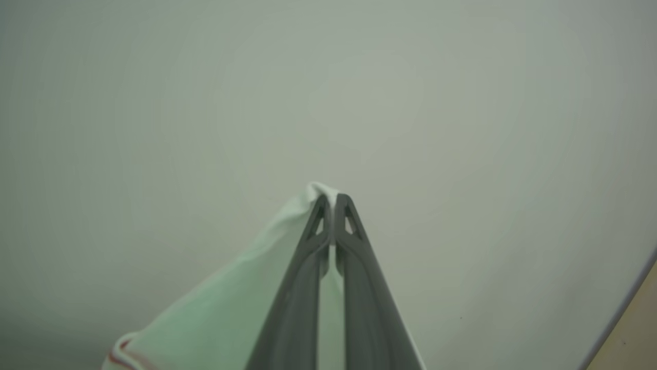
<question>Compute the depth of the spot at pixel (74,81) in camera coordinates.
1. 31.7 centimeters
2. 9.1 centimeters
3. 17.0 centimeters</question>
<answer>1. 31.7 centimeters</answer>
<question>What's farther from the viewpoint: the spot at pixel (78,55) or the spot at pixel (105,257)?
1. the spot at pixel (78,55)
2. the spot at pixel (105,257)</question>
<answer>2. the spot at pixel (105,257)</answer>
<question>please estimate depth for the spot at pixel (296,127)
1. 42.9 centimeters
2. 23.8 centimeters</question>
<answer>1. 42.9 centimeters</answer>
